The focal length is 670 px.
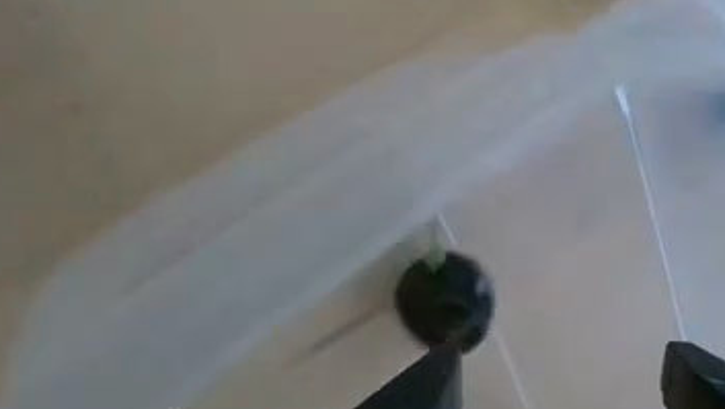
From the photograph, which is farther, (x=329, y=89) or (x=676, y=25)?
(x=676, y=25)

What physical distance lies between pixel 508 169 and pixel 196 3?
0.290ft

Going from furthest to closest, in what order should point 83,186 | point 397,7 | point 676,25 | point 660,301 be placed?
point 660,301 > point 676,25 > point 397,7 > point 83,186

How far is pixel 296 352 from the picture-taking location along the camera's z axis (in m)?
0.165

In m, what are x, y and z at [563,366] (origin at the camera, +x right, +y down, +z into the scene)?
(0.067, 0.054, 0.213)

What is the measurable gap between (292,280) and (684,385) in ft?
0.323

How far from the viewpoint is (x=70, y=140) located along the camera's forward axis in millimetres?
134

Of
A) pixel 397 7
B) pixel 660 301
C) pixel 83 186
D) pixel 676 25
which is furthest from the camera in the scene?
pixel 660 301

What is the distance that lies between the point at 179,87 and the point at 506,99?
0.270 feet

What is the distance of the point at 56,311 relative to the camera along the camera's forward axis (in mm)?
139

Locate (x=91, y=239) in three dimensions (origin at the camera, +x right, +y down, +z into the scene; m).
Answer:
(-0.051, 0.007, 0.139)

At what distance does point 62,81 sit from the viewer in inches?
5.18

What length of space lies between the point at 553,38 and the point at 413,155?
0.172ft

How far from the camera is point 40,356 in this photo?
5.51 inches

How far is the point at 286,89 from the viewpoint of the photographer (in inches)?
5.90

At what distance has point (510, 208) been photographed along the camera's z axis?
0.611 ft

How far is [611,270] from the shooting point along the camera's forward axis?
0.695 ft

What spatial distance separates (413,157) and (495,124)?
0.086 ft

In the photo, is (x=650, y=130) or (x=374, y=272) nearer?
(x=374, y=272)

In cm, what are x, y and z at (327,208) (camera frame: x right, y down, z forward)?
(-0.8, 0.1, 16.0)

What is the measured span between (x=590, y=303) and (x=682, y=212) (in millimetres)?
51

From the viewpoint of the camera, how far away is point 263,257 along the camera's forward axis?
0.512 feet

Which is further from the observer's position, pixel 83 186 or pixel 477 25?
pixel 477 25
